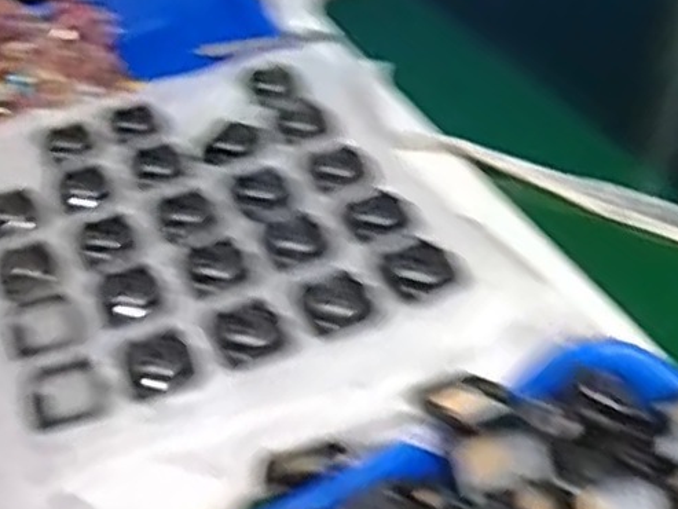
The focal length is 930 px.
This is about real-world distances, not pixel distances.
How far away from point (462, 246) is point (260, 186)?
12.5 centimetres

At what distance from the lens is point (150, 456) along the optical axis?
1.405ft

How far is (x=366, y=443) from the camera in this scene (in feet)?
1.505

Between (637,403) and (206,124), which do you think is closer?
(637,403)

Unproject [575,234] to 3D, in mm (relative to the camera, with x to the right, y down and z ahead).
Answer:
(143, -11, 599)

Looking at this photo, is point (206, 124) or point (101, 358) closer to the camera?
point (101, 358)

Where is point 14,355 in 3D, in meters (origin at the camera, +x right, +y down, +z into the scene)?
(-0.169, 0.052, 0.464)

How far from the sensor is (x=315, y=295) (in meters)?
0.487

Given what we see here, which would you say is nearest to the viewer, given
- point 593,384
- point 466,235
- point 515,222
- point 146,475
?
point 146,475

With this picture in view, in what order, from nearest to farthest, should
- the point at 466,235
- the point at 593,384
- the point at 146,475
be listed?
the point at 146,475, the point at 593,384, the point at 466,235

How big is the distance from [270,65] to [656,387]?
1.110 ft

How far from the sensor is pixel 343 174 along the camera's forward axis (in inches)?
22.41

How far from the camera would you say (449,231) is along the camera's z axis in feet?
1.756

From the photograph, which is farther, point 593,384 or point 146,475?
point 593,384

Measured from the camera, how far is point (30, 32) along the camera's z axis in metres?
0.779

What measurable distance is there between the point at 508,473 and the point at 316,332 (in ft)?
0.372

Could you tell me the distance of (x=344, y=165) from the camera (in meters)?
0.581

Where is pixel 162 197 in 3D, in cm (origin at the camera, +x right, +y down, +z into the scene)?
(-10.8, -3.5, 56.4)

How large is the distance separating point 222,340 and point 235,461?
0.208ft

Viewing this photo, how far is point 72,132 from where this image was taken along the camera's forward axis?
61.6cm

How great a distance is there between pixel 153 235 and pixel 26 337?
0.101m

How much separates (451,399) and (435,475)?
1.53 inches

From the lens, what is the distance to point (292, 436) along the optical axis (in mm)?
450
